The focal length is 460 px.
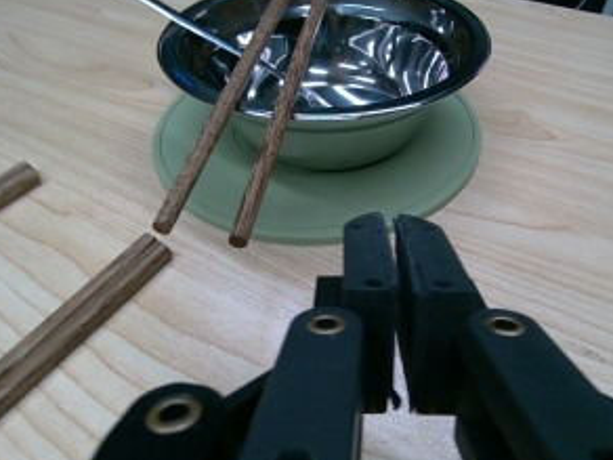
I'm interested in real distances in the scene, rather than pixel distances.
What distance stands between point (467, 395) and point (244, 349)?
0.09m

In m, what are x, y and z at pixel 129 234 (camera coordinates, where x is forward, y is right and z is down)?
(0.192, -0.071, 0.002)

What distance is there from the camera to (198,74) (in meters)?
0.20

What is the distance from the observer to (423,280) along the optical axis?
76mm

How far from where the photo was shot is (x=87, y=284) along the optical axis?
0.17m

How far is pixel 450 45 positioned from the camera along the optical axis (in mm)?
203

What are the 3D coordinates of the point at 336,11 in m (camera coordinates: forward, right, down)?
(0.239, 0.016, -0.114)

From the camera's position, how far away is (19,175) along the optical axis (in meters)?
0.21

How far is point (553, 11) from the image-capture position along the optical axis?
326mm

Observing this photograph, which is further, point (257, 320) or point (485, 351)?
point (257, 320)

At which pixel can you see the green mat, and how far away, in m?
[315, 202], 0.191 m

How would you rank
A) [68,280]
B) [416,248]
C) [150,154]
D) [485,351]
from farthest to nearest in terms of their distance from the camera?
[150,154], [68,280], [416,248], [485,351]

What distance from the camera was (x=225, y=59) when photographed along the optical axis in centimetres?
21.8

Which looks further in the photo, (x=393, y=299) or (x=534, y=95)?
(x=534, y=95)

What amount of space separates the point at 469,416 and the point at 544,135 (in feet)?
0.63

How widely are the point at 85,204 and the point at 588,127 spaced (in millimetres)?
246

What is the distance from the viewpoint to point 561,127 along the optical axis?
22.5cm

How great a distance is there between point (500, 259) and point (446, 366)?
109 millimetres
